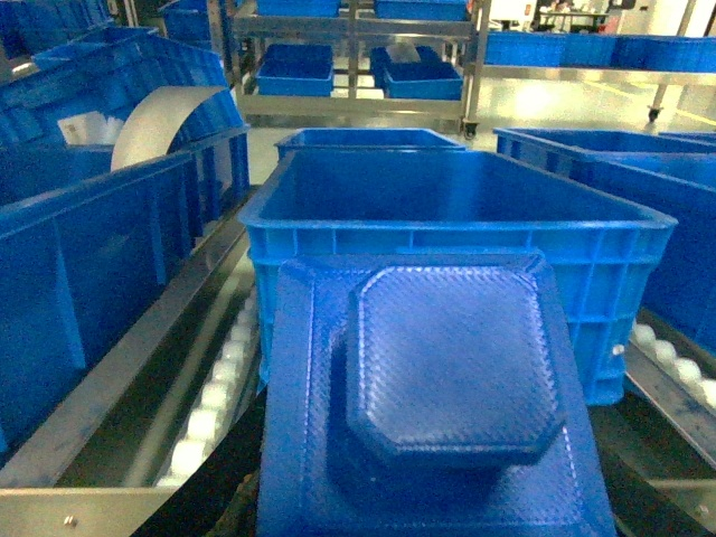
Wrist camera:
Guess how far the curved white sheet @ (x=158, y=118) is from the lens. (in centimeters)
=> 61.9
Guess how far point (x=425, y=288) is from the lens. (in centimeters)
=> 6.2
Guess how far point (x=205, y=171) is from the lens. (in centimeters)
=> 78.3
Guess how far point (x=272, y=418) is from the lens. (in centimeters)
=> 6.1
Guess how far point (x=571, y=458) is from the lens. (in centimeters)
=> 6.3
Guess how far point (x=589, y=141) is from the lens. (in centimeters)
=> 111.8
